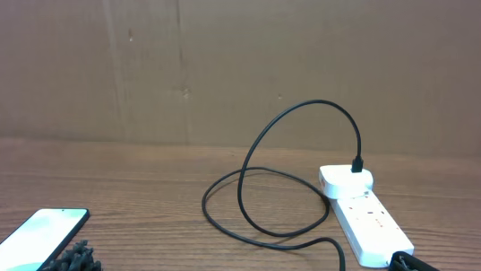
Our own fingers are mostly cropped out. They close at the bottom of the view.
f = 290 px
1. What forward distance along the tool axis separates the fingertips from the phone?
20.7 cm
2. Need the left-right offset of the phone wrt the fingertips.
Left by 25.9 cm
